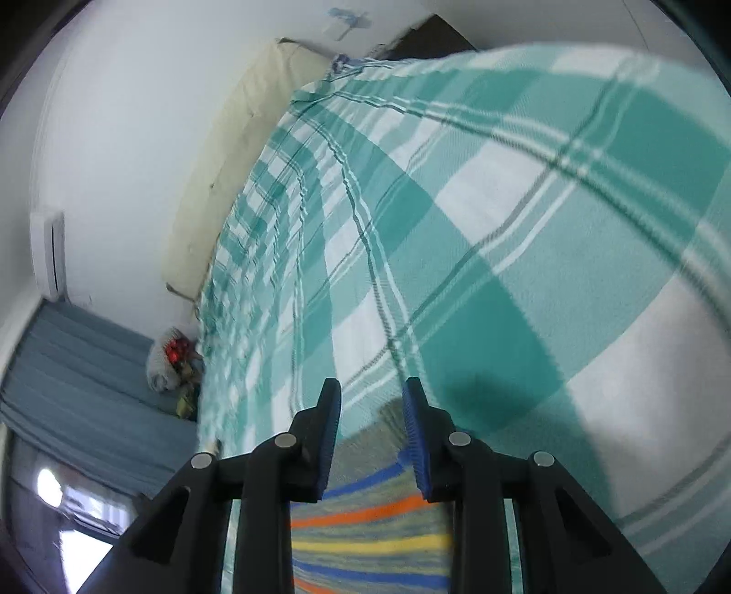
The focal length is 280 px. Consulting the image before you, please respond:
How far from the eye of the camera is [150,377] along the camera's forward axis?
1.740 meters

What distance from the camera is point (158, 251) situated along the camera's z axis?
148.2 centimetres

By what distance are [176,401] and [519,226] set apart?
2.519 meters

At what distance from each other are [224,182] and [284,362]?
1245mm

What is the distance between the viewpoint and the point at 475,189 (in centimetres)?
18.8

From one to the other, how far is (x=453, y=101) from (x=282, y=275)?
49.8cm

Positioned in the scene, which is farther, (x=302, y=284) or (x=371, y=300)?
(x=302, y=284)

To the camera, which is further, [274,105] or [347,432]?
[274,105]

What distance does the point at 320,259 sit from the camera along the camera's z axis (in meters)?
0.442

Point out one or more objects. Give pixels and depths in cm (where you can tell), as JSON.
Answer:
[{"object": "teal-and-white checked bedspread", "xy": [526, 256], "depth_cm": 14.0}, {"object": "cream headboard cushion", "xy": [229, 151], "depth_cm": 110.1}, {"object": "white wall", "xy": [124, 101]}, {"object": "blue curtain", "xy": [78, 379]}]

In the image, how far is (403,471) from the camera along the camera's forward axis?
0.160m

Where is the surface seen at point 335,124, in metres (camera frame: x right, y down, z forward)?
(-0.113, -0.660, 0.818)

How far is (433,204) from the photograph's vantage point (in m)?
0.229

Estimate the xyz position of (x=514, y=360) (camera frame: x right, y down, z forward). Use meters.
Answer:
(0.076, 0.024, 0.131)

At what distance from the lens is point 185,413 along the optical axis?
177.1 cm

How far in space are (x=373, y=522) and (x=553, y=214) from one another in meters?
0.230

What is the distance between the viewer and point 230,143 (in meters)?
1.073

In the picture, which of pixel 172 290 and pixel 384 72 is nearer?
pixel 384 72
